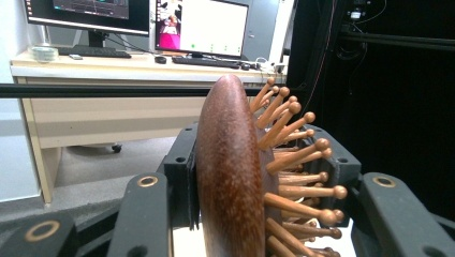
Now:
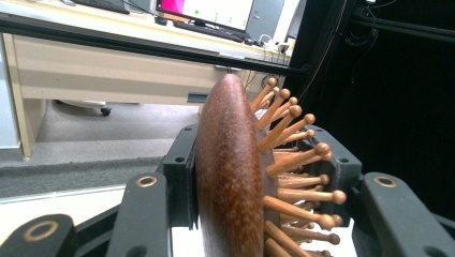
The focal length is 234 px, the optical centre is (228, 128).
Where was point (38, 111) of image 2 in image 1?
[54, 158]
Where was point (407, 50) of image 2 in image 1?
[398, 59]
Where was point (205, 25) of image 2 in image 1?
[202, 56]
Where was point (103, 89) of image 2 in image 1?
[113, 130]
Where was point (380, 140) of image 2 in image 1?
[387, 148]
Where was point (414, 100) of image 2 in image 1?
[413, 106]
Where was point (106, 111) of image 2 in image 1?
[117, 148]
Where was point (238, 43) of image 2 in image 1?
[235, 70]
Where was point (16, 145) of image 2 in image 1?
[37, 193]
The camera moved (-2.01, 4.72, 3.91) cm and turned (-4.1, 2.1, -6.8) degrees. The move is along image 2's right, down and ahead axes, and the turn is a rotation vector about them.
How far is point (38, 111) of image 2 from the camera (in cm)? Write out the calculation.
Same point in image 1: (54, 158)
Lens distortion: small
With the camera's turn undone = (54, 158) rotated by (4.1, -2.1, 6.8) degrees = (40, 120)
Parallax in y = 120 - 111 = 9 px, too small to triangulate
Estimated depth ≈ 135.1 cm
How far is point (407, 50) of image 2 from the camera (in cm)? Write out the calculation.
Same point in image 1: (398, 59)
Lens distortion: small
With the camera's turn undone = (398, 59) rotated by (4.1, -2.1, 6.8) degrees = (396, 63)
Parallax in y = 63 - 50 = 13 px
Pixels from centre = 63 - 128 = -65 px
Depth = (focal length * move down - pixels from centre * move ahead) / parallax = (234 * 4.72 - (-65) * 3.91) / 13 = (1104.48 - (-254.15)) / 13 = 1358.63 / 13 = 104.5 cm
